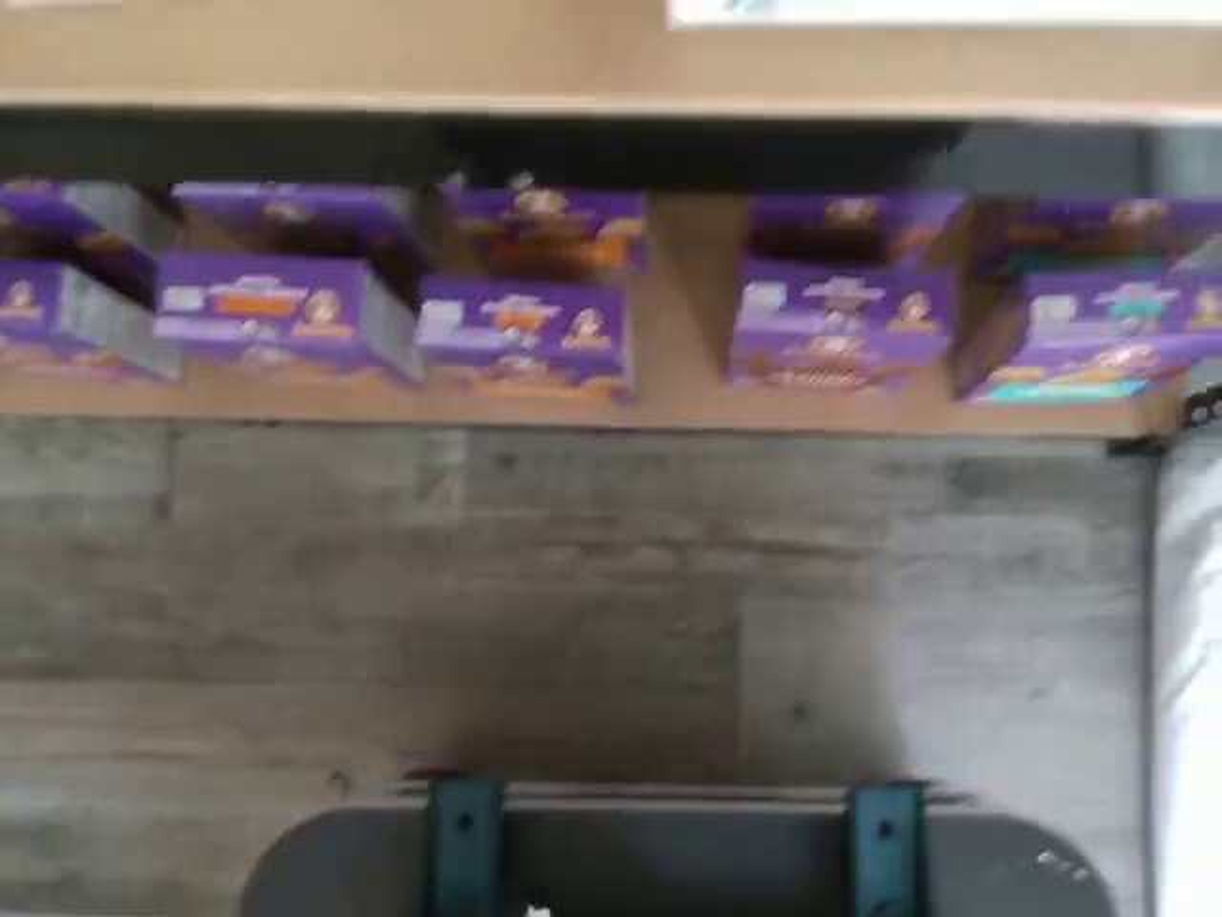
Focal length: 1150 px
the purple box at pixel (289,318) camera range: 761 millimetres.
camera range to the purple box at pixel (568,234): 861 millimetres.
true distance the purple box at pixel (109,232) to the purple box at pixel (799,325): 513 millimetres.
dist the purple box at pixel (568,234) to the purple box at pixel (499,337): 145 millimetres.
